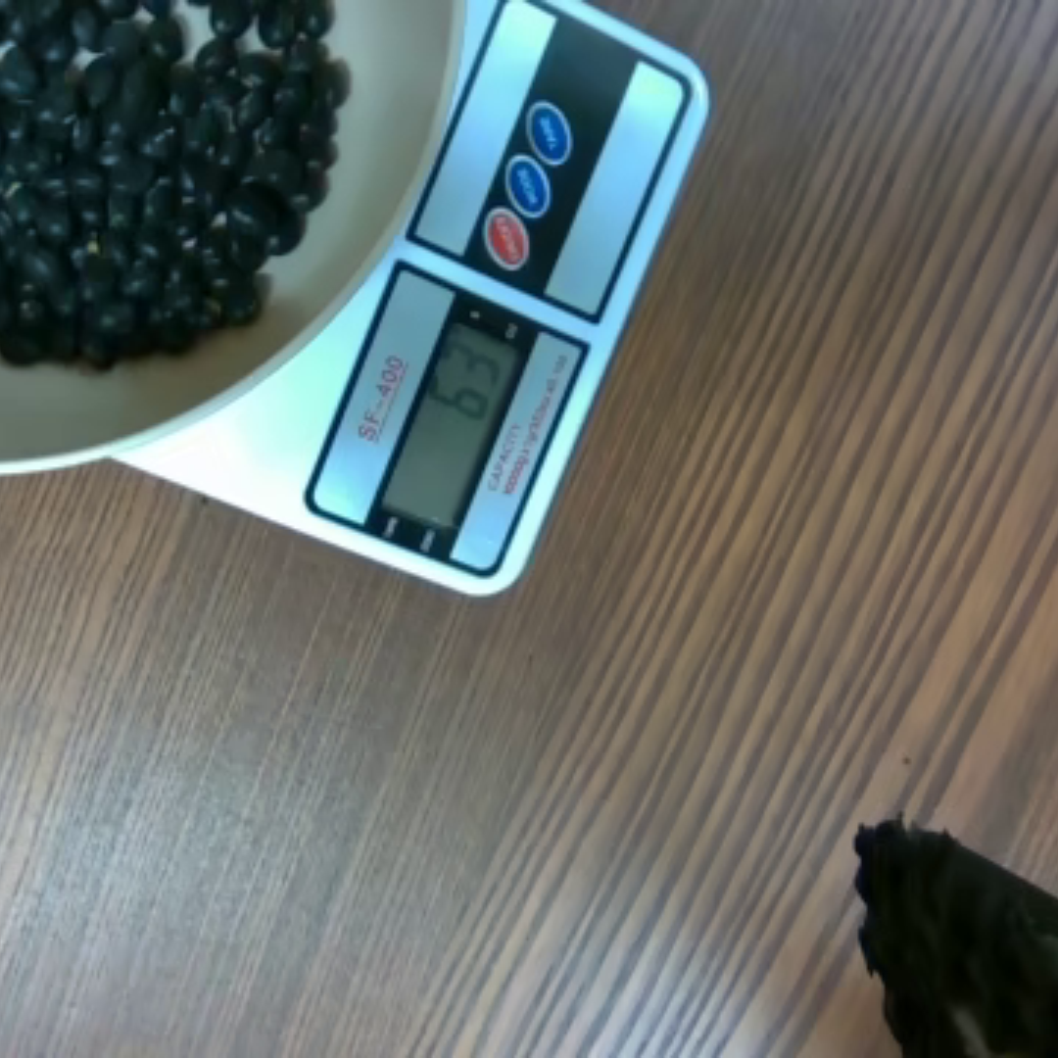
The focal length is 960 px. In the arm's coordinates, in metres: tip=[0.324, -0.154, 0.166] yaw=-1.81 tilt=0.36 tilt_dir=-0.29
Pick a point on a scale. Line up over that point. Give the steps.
Scale: pixel (398, 445)
Where the gripper would land: (430, 592)
Gap right in the picture ~ -0.008 m
Gap up in the picture ~ 0.042 m
Picture right, in the arm's axes = (cos(yaw), sin(yaw)) = (cos(-1.81), sin(-1.81)) = (-0.237, -0.972)
Picture up, in the arm's axes = (-sin(yaw), cos(yaw)) = (0.972, -0.237)
Move = gap right * picture right + gap up * picture up = -0.008 * (-0.237, -0.972) + 0.042 * (0.972, -0.237) = (0.043, -0.002) m
Target = tip + move = (0.324, -0.154) + (0.043, -0.002) = (0.367, -0.156) m
Distance to move = sqrt(0.043**2 + (-0.002)**2) = 0.043 m
Already lined up (within 0.02 m)? 0.043 >= 0.02, so no
